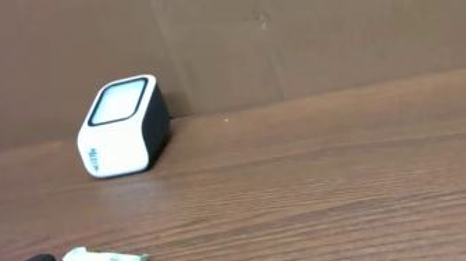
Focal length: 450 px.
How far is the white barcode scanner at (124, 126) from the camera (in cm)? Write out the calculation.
Real span ≈ 12.0 cm
Opposite edges: (79, 138), (169, 115)
Span in pixels = √((169 − 79)² + (138 − 115)²) = 93 px
Depth = focal length × real span / span in pixels = 450 × 12.0 / 93 = 58.1 cm
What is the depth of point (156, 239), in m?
0.434
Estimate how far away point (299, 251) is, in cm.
36.8
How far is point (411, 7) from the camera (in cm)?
57.3
